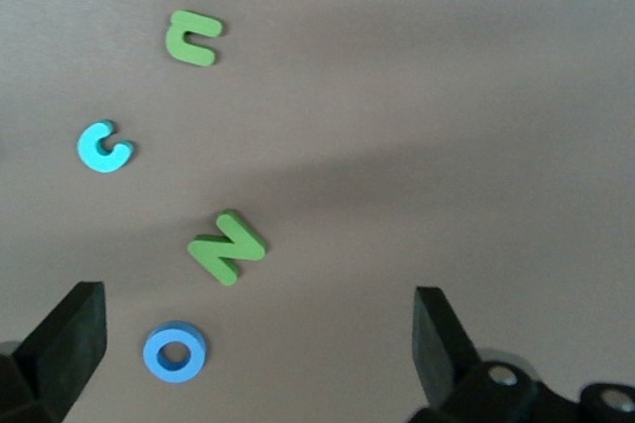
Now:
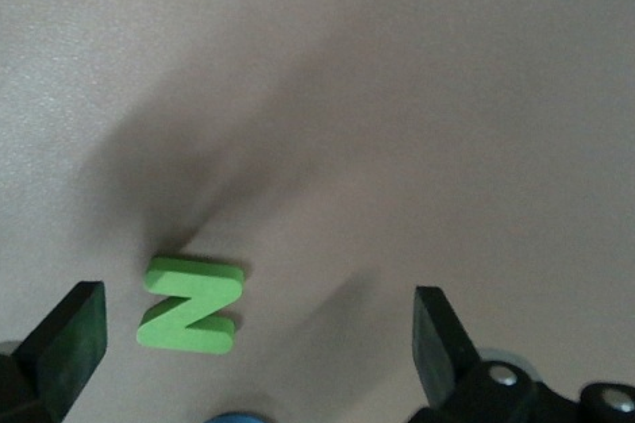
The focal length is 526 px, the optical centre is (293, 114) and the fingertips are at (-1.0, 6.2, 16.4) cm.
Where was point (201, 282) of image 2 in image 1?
[245, 237]
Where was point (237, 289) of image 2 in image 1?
[261, 253]
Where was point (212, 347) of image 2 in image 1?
[222, 278]
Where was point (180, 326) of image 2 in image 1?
[216, 254]
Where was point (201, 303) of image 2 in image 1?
[237, 249]
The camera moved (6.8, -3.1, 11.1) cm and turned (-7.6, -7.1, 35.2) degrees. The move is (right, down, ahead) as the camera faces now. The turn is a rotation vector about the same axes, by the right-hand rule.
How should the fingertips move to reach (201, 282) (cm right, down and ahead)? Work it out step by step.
Match in image 1: (245, 237)
Lens distortion: small
Corrected for the turn = (245, 237) rotated by (7.6, 7.1, -35.2) degrees = (364, 155)
Shift in x = 364 − 201 = 163 px
Pixels from centre = 364 − 293 = 71 px
Depth = (focal length × move right − pixels from centre × move ahead) ÷ shift = (526 × 6.8 − 71 × 11.1) ÷ 163 = (3576.8 − 788.1) ÷ 163 = 2788.7 ÷ 163 = 17.1 cm
Right of the camera = (x − centre x) × depth ÷ focal length = (201 − 293) × 17.1 ÷ 526 = -3.0 cm
Down from the camera = (y − centre y) × depth ÷ focal length = (282 − 114) × 17.1 ÷ 526 = 5.5 cm
From the fingertips = (right, down, depth) − fingertips = (-3.0, 5.5, 17.1) − (-1.0, 6.2, 16.4) = (-2.0, -0.7, 0.7) cm
Between the fingers? maybe
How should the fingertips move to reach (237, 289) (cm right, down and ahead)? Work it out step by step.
Match in image 1: (261, 253)
Lens distortion: small
Corrected for the turn = (261, 253) rotated by (7.6, 7.1, -35.2) degrees = (386, 159)
Shift in x = 386 − 237 = 149 px
Pixels from centre = 386 − 293 = 93 px
Depth = (focal length × move right − pixels from centre × move ahead) ÷ shift = (526 × 6.8 − 93 × 11.1) ÷ 149 = (3576.8 − 1032.3) ÷ 149 = 2544.5 ÷ 149 = 17.1 cm
Right of the camera = (x − centre x) × depth ÷ focal length = (237 − 293) × 17.1 ÷ 526 = -1.8 cm
Down from the camera = (y − centre y) × depth ÷ focal length = (289 − 114) × 17.1 ÷ 526 = 5.7 cm
From the fingertips = (right, down, depth) − fingertips = (-1.8, 5.7, 17.1) − (-1.0, 6.2, 16.4) = (-0.8, -0.5, 0.7) cm
Between the fingers? maybe
